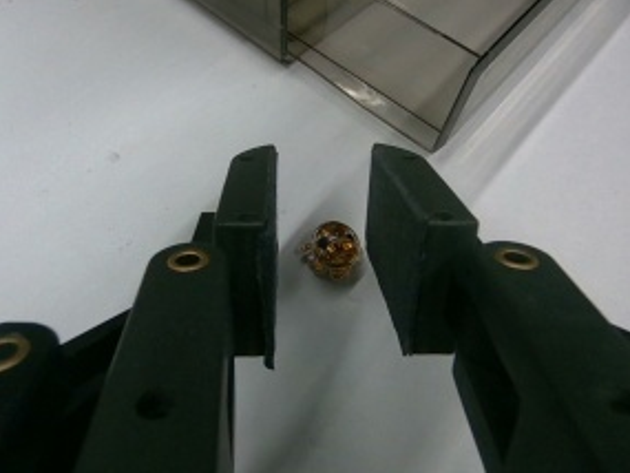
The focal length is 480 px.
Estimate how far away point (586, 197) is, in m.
0.120
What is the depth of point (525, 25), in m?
0.107
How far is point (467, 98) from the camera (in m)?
0.108
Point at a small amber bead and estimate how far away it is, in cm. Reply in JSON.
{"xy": [332, 248], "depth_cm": 10.6}
